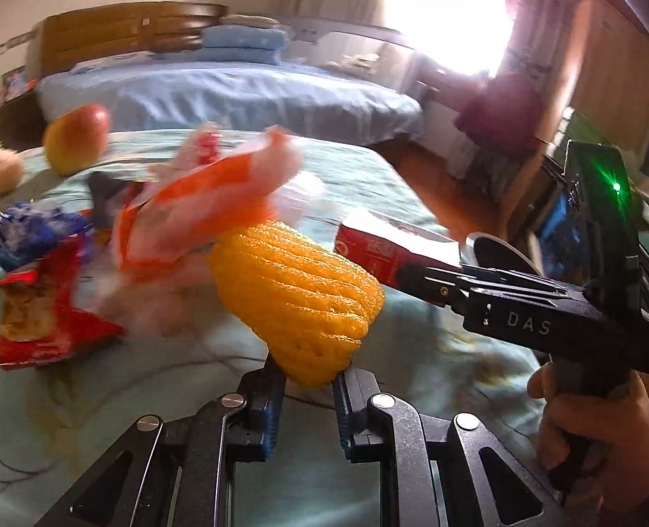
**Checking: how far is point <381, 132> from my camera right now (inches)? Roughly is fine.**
Its depth is about 47 in.

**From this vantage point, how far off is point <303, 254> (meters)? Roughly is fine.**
Roughly 0.11 m from the viewpoint.

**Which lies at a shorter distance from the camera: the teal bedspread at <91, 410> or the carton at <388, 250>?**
The closer one is the teal bedspread.

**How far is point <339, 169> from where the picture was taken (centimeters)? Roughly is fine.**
Its depth is about 35 cm.

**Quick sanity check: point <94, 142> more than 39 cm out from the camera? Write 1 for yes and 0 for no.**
0

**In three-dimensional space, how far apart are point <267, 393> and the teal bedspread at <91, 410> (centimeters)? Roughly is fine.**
~10 cm

